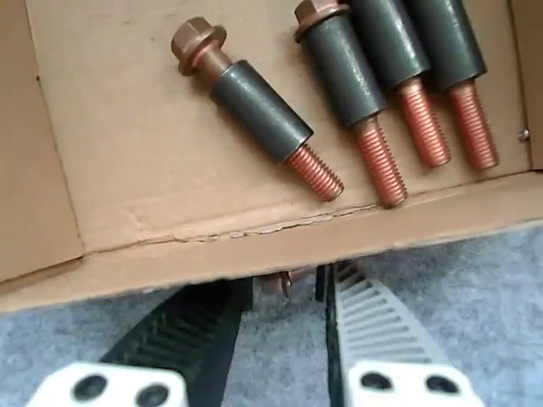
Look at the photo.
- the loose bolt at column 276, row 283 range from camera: 125 mm
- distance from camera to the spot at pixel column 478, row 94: 126 mm
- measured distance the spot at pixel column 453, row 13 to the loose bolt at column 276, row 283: 96 mm
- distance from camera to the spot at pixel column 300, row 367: 132 mm
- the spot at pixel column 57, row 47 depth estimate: 124 mm
